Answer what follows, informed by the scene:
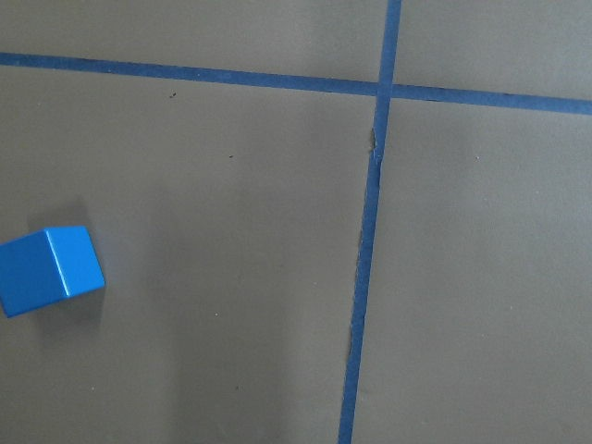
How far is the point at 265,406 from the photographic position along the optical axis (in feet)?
1.073

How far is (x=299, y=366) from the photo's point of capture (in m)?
0.325

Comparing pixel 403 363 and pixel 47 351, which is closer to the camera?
pixel 403 363

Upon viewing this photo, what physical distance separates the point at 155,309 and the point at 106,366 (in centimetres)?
6.1

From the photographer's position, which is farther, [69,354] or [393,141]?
[69,354]

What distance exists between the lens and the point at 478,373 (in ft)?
1.033

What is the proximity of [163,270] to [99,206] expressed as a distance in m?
0.071

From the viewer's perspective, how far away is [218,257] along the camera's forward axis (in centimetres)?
32.8

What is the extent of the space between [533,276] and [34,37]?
1.384 ft

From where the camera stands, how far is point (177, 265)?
33.0 cm

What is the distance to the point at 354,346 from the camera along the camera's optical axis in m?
0.321

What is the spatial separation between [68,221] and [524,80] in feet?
1.182

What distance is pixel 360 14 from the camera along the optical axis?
31.7 cm

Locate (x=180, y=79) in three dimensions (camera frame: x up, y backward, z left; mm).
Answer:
(108, -327, 89)

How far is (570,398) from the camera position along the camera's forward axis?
0.310 metres

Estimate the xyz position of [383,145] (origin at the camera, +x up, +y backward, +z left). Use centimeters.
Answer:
(5.6, -31.7, -6.4)

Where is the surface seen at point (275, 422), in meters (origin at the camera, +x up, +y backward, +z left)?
(-0.154, -0.327, 0.017)

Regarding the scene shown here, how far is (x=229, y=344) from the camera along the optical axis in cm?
32.8

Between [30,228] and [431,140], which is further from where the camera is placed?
[30,228]

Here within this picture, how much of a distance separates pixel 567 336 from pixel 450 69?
0.212 meters

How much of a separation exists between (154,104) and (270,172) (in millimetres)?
104
